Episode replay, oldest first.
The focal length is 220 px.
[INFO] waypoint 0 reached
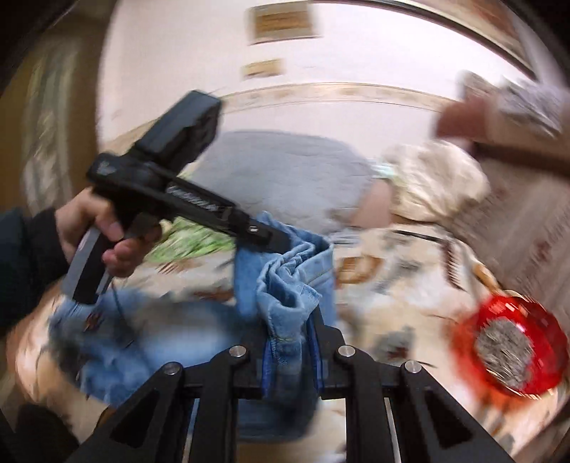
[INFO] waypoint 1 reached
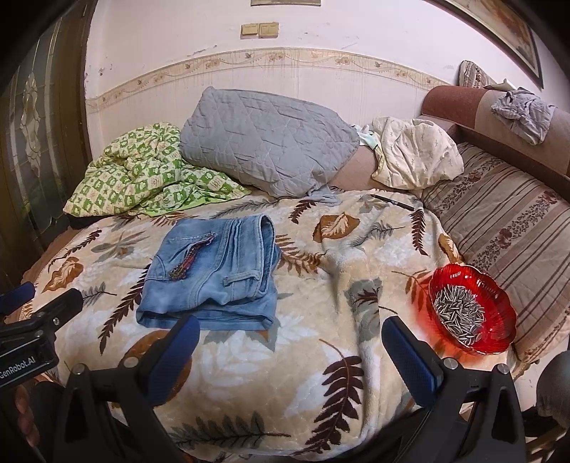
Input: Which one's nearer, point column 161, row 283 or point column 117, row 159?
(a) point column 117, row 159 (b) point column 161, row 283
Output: (b)
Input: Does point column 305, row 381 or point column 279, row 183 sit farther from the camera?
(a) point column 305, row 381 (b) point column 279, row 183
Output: (b)
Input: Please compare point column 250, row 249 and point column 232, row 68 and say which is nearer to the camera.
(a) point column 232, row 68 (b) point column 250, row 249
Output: (b)
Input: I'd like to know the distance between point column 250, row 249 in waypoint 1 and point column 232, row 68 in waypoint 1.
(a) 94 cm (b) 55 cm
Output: (a)
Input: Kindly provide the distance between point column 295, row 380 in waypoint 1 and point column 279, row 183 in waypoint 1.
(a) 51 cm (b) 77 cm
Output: (a)
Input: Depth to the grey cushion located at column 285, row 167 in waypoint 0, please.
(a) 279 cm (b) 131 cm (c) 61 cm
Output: (c)
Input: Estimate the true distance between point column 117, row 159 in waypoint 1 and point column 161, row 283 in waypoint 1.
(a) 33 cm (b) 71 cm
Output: (b)
